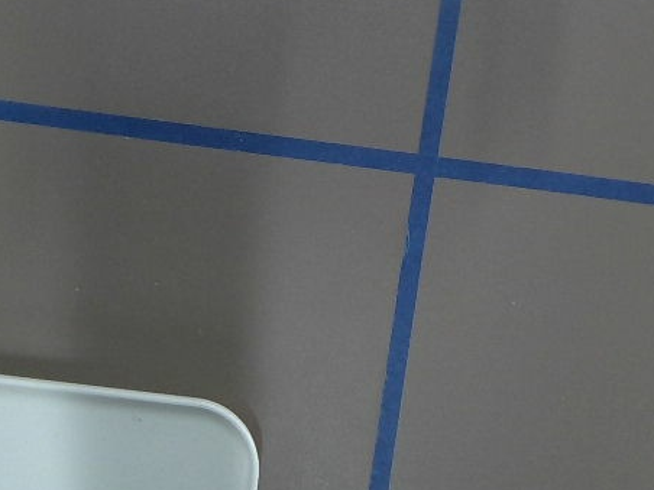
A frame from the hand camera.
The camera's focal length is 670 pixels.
**Question:** From this vantage point, how far off is the spot at pixel x=638, y=0?
**Answer:** 32.6 cm

**Question:** I'd like the distance from the camera to the spot at pixel x=459, y=343.
**Answer:** 34.1 cm

**Question:** Work out how far the spot at pixel x=251, y=249 is from the camera's viewpoint.
**Answer:** 33.5 cm

**Question:** How far off is the spot at pixel x=88, y=171 from whoever took this picture?
**Answer:** 33.1 cm

